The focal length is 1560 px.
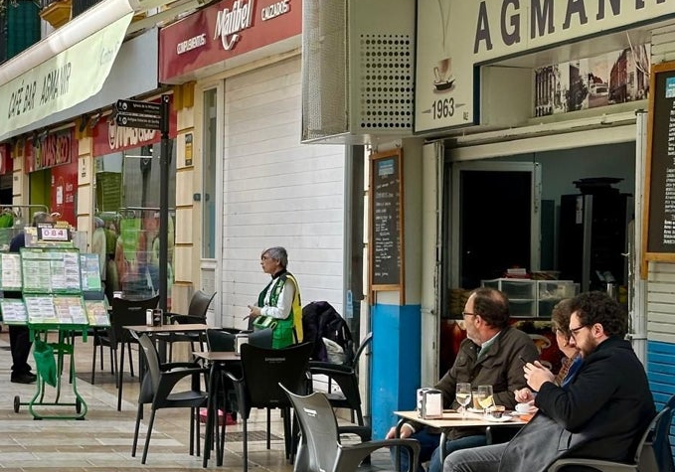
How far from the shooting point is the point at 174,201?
1968 centimetres

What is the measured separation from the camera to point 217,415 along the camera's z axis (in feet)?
35.8

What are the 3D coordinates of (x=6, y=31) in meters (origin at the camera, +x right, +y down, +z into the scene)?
(-5.54, -3.43, 25.98)

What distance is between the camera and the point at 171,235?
19601 millimetres

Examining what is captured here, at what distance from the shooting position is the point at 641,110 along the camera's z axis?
8694 millimetres

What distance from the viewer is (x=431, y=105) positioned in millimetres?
10872

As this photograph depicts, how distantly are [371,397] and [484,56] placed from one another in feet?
11.0

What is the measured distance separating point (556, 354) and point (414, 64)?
2382 millimetres

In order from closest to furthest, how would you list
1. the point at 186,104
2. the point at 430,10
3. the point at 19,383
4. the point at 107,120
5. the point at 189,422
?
the point at 430,10
the point at 189,422
the point at 19,383
the point at 186,104
the point at 107,120

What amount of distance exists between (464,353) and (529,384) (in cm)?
143

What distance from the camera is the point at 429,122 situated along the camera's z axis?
10910 millimetres

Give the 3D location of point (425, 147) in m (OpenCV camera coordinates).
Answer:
(0.65, -0.65, 11.50)

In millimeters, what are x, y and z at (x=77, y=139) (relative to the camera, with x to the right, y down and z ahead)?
(-4075, -1510, 24343)

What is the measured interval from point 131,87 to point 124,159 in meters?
1.91

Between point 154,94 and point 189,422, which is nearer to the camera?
point 189,422

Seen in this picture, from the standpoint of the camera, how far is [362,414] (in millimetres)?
11510

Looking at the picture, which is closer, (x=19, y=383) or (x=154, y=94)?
(x=19, y=383)

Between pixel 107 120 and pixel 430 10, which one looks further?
pixel 107 120

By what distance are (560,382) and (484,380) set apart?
406 millimetres

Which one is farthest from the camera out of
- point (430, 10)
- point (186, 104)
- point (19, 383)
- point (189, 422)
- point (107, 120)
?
point (107, 120)

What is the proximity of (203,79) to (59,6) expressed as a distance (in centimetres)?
533

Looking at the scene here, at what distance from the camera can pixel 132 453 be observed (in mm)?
11024

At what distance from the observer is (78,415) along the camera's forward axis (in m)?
13.0
